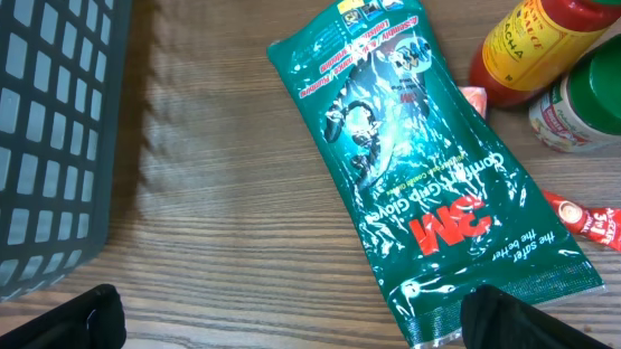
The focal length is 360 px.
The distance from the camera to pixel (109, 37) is 13.0 inches.
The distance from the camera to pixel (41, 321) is 2.7 inches.
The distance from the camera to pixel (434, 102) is 11.2 inches.
